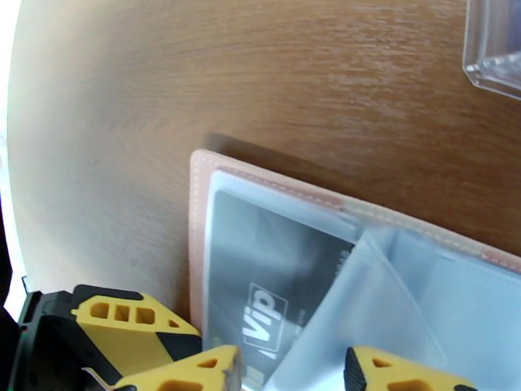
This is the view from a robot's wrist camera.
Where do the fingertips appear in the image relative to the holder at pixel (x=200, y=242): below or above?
below
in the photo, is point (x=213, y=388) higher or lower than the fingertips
lower
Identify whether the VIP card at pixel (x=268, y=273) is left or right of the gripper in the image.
left
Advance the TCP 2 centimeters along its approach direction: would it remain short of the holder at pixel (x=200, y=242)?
yes
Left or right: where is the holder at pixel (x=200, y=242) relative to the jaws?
left
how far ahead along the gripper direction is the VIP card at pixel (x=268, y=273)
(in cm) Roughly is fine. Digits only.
3
